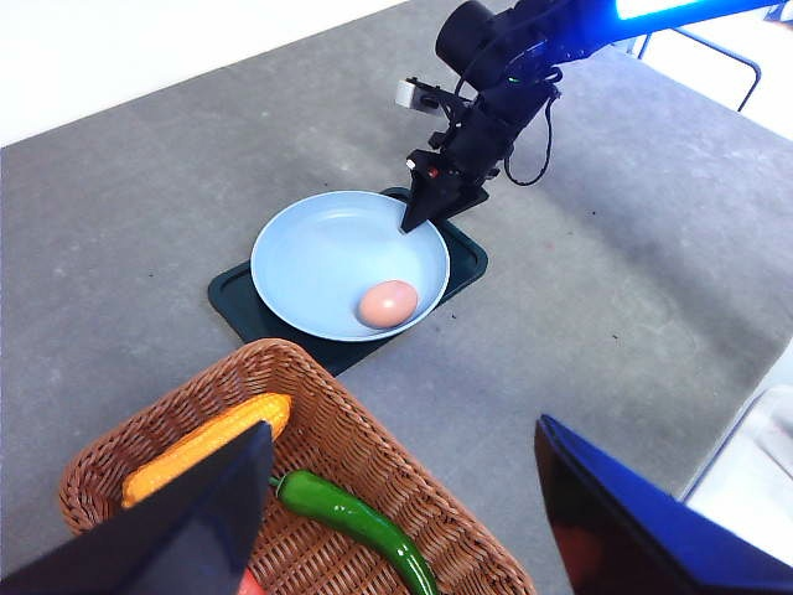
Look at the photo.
**If pixels are streamed from the bottom row upward, does the egg seen at (389, 303) arrive before the green pepper seen at (306, 495)?**
no

**Claim one: the plate seen at (335, 244) is longer than the egg seen at (389, 303). Claim two: the plate seen at (335, 244) is shorter than the egg seen at (389, 303). Which one can be accepted, claim one or claim two?**
claim one

